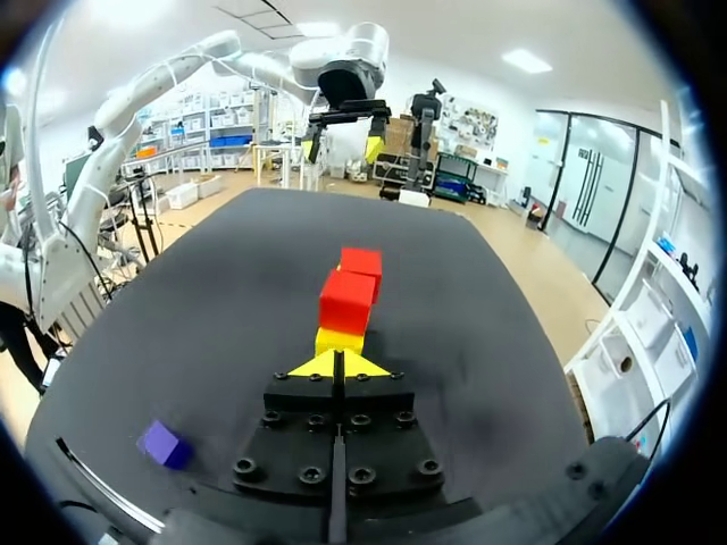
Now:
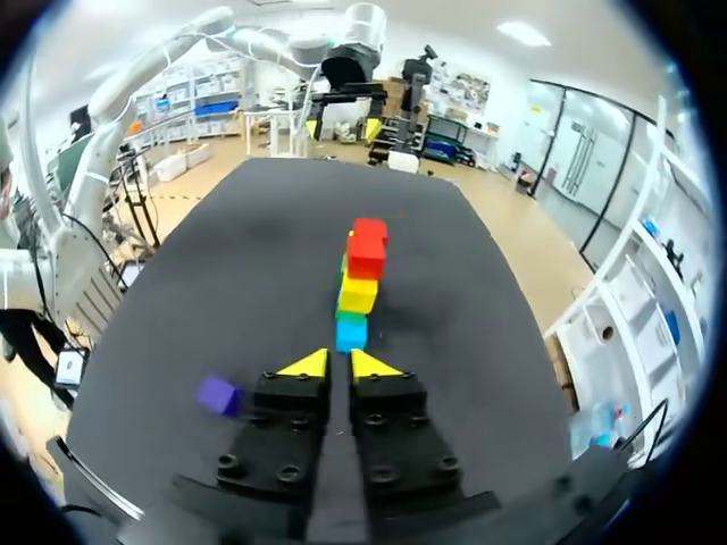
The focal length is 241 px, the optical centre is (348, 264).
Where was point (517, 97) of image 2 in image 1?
[524, 129]
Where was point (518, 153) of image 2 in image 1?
[528, 188]
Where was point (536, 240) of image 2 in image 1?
[548, 274]
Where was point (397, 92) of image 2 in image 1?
[406, 129]
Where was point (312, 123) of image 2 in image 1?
[308, 143]
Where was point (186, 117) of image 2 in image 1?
[201, 147]
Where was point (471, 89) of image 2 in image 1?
[480, 124]
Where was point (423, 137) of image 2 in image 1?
[433, 176]
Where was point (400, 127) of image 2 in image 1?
[411, 165]
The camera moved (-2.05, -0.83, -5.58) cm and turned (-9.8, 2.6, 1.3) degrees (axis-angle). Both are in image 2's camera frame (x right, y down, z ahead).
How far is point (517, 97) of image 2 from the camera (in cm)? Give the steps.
Same point in image 1: (524, 129)
Lens distortion: too large to triangulate
Depth: about 292.6 cm
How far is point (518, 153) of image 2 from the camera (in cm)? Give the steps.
Same point in image 1: (528, 188)
Lens distortion: too large to triangulate
Depth: about 361.3 cm
